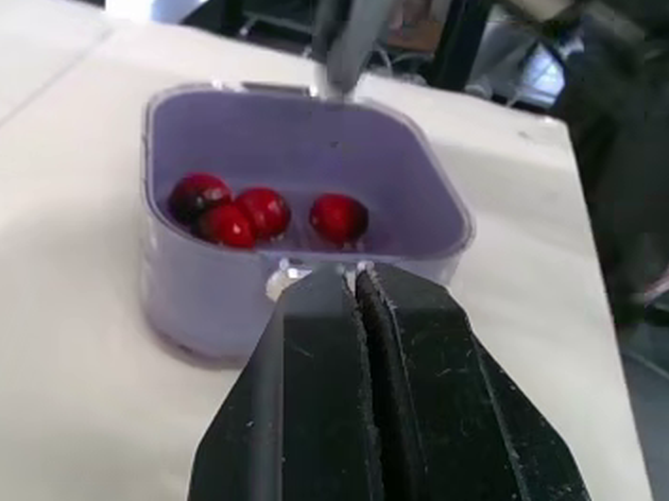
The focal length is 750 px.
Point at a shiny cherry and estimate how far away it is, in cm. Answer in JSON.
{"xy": [199, 193], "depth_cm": 38.5}
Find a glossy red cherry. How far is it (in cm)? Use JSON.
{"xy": [339, 214], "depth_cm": 40.1}
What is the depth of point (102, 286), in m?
0.363
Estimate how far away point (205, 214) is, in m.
0.383
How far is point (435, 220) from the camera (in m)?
0.360
